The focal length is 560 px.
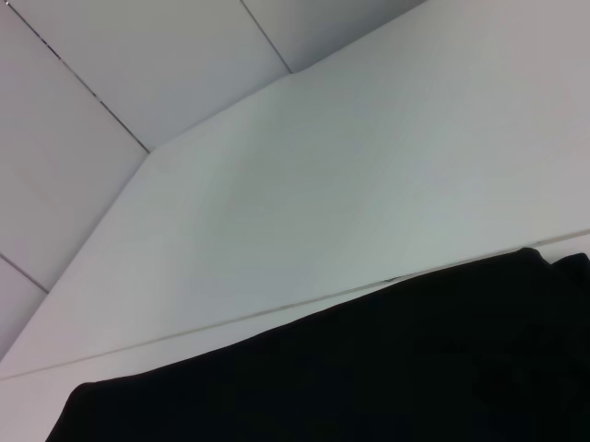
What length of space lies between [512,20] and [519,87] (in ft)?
0.49

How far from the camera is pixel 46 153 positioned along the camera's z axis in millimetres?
1011

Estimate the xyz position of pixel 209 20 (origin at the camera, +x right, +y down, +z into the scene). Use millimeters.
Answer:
(-151, -340, 941)

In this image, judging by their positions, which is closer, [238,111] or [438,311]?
[438,311]

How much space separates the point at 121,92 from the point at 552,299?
951 mm

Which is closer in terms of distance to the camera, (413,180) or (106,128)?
(413,180)

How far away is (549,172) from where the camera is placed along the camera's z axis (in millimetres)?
428

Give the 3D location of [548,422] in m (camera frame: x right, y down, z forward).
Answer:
(0.128, 0.103, 0.292)

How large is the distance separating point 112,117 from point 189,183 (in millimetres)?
331

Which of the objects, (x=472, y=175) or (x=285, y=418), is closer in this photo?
(x=285, y=418)

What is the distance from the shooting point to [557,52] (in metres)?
0.54

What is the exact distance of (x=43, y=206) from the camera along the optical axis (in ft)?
3.25

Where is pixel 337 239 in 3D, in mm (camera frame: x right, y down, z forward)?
(36, 16, 538)

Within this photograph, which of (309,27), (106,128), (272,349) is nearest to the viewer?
(272,349)

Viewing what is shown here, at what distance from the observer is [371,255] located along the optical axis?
48.8 cm

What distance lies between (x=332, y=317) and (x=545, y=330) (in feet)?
0.56

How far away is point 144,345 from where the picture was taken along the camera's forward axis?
62.3 centimetres

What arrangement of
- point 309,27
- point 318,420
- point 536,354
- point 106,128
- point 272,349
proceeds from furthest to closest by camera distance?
1. point 106,128
2. point 309,27
3. point 272,349
4. point 318,420
5. point 536,354

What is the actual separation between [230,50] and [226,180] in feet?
0.93

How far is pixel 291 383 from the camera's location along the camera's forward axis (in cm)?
42.3

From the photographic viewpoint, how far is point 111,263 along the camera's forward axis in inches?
34.51

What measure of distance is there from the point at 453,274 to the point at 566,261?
0.251ft

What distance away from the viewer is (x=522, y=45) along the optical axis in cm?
58.9
